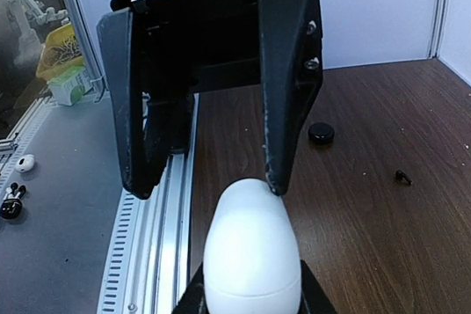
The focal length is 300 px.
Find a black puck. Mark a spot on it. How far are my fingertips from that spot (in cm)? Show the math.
Where the fingertips would meet: pixel (252, 275), depth ~ 9.2 cm
Black puck: pixel (320, 133), depth ~ 53.9 cm
Forward = object depth - fingertip depth = 53.9 - 9.2 = 44.7 cm
Right of the fingertips ~ 13.2 cm
Down from the fingertips ~ -2.3 cm
Total distance = sqrt(forward**2 + right**2 + down**2) = sqrt(44.7**2 + 13.2**2 + (-2.3)**2) = 46.7 cm
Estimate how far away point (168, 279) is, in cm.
35.0
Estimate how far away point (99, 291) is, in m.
0.332
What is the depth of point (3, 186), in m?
0.508
